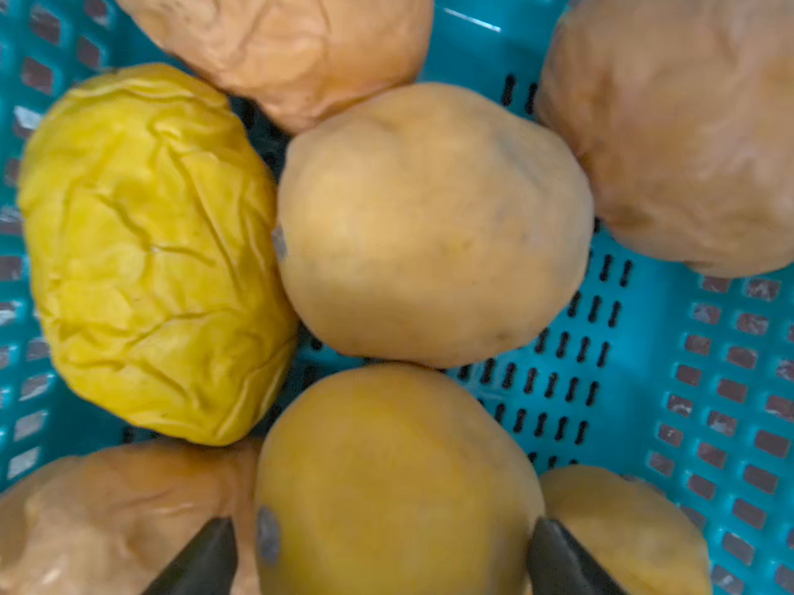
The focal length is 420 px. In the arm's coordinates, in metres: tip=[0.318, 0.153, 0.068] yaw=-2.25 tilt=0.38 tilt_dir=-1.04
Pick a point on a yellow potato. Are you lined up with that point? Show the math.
Yellow potato: at (146, 186)
Going straight down, the gripper lands at: (380, 537)
Gap right in the image ≈ -0.046 m
Gap up in the image ≈ 0.072 m
Image right, in the arm's axes = (cos(yaw), sin(yaw)) = (cos(-2.25), sin(-2.25)) = (-0.628, -0.778)
Image up, in the arm's axes = (-sin(yaw), cos(yaw)) = (0.778, -0.628)
Move = gap right · image right + gap up · image up = -0.046 · (-0.628, -0.778) + 0.072 · (0.778, -0.628) = (0.085, -0.009) m
Target = tip + move = (0.318, 0.153) + (0.085, -0.009) = (0.403, 0.144) m
Length of the move = √(0.085² + (-0.009)²) = 0.085 m
Lined up (within 0.02 m)? 0.085 ≥ 0.02, so no
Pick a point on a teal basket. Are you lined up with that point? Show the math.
Teal basket: at (792, 395)
Going straight down, the gripper lands at: (380, 537)
Gap right in the image ≈ 0.126 m
Gap up in the image ≈ 0.021 m
Image right, in the arm's axes = (cos(yaw), sin(yaw)) = (cos(-2.25), sin(-2.25)) = (-0.628, -0.778)
Image up, in the arm's axes = (-sin(yaw), cos(yaw)) = (0.778, -0.628)
Move = gap right · image right + gap up · image up = 0.126 · (-0.628, -0.778) + 0.021 · (0.778, -0.628) = (-0.063, -0.111) m
Target = tip + move = (0.318, 0.153) + (-0.063, -0.111) = (0.255, 0.042) m
Length of the move = √((-0.063)² + (-0.111)²) = 0.128 m
Lined up (within 0.02 m)? 0.128 ≥ 0.02, so no
